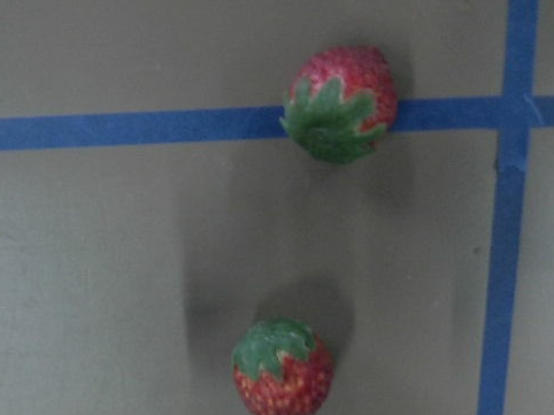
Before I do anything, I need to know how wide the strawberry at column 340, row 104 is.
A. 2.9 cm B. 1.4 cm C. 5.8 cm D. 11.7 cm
A.
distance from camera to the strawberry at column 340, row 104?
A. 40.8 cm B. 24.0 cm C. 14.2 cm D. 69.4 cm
C.
